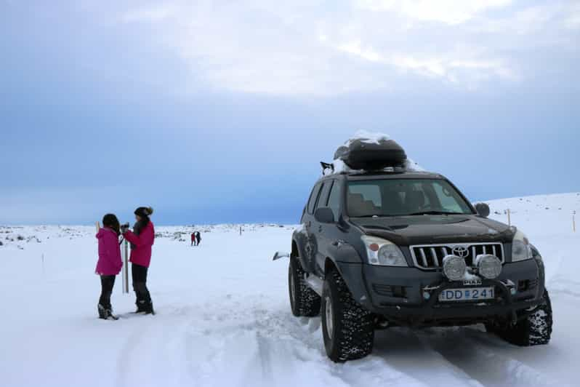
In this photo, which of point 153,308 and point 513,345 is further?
point 153,308

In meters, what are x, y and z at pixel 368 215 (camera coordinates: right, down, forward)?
(0.91, 0.26, 5.86)

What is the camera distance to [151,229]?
26.7ft

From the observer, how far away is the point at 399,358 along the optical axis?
524 centimetres

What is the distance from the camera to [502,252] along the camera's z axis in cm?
477

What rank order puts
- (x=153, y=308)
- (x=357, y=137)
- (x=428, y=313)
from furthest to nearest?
(x=153, y=308), (x=357, y=137), (x=428, y=313)

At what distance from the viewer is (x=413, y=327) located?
186 inches

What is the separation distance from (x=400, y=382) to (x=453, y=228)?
61.5 inches

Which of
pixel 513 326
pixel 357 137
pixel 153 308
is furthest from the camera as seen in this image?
pixel 153 308

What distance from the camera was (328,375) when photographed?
4750mm

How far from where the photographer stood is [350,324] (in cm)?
498

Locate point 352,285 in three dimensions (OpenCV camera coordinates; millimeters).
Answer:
(599, 886, 4883)

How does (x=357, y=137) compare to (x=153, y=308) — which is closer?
(x=357, y=137)

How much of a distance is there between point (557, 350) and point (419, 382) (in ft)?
5.88

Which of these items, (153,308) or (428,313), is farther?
(153,308)

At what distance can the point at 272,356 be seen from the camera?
553cm

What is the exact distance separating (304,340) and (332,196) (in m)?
1.90

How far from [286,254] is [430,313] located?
4.47 meters

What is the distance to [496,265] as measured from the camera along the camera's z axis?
4.56 m

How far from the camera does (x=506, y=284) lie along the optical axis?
184 inches

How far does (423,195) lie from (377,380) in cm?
263

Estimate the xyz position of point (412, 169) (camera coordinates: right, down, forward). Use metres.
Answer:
(1.71, -0.34, 7.07)

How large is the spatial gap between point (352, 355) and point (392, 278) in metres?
0.99
